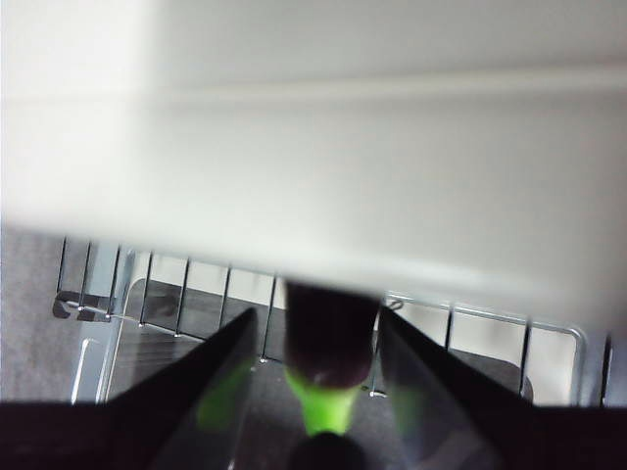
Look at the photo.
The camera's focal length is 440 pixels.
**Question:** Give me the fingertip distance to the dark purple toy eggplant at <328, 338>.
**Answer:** 1.0 centimeters

